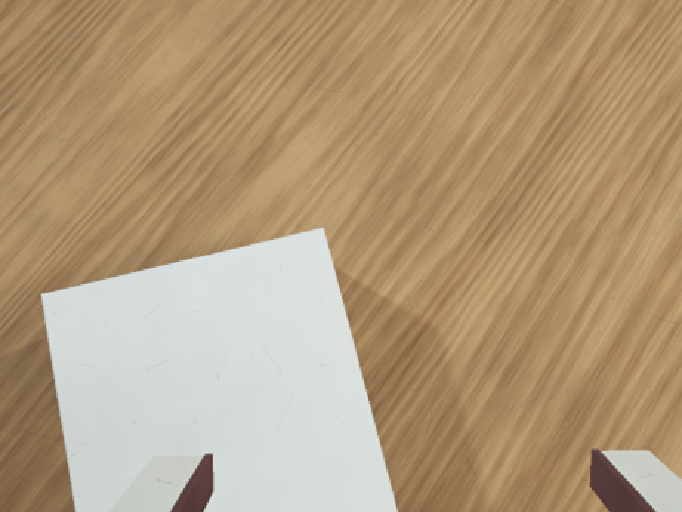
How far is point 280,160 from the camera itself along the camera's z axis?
0.354 meters

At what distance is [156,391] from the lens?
0.863ft

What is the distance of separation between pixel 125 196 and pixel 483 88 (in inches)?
8.14

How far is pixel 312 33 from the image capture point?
37.5cm

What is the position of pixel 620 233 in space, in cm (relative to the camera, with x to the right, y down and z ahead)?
(15.4, -1.3, 34.5)

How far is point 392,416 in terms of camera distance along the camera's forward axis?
1.049 feet

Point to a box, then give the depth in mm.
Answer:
[267, 423], 260 mm

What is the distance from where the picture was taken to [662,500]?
12.3 cm

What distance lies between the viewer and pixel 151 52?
37.0cm

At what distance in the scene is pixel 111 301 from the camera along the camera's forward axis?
0.272 m

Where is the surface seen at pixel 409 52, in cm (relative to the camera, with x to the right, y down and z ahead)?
(4.0, -11.8, 37.2)

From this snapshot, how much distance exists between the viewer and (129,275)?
0.902 feet
